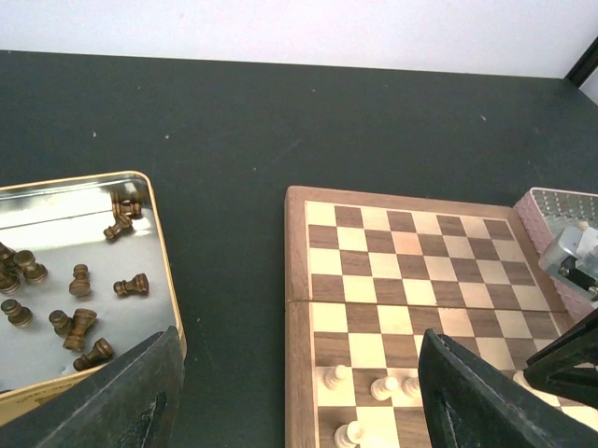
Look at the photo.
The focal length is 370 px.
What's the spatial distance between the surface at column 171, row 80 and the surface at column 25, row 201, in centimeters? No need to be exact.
Between the surface at column 171, row 80 and the surface at column 25, row 201, the distance is 29 cm.
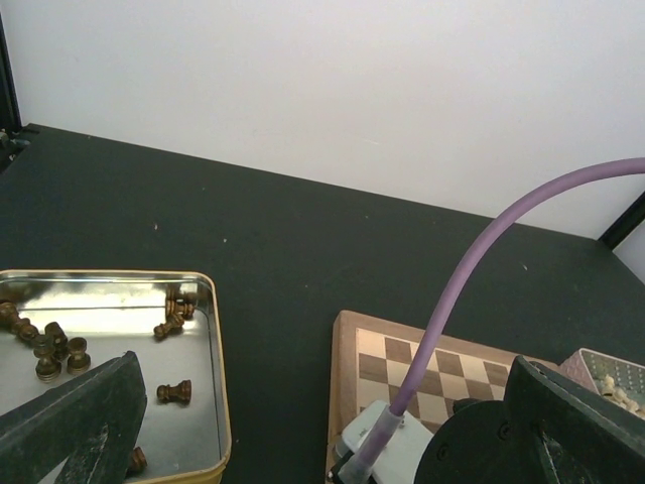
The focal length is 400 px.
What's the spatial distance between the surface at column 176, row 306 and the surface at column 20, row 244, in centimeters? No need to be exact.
Between the surface at column 176, row 306 and the surface at column 20, row 244, the distance is 18 cm.
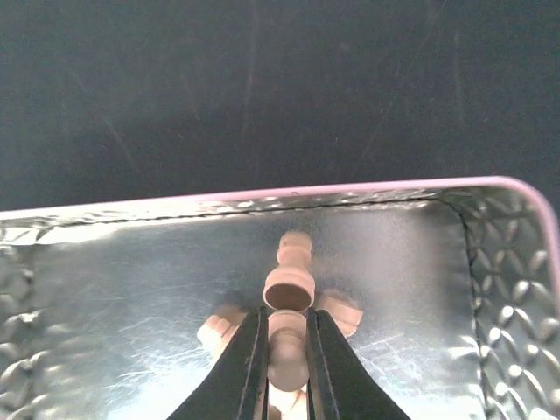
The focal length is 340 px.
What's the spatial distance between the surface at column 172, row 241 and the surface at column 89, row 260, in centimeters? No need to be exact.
Between the surface at column 172, row 241 and the surface at column 89, row 260, the distance is 3 cm.
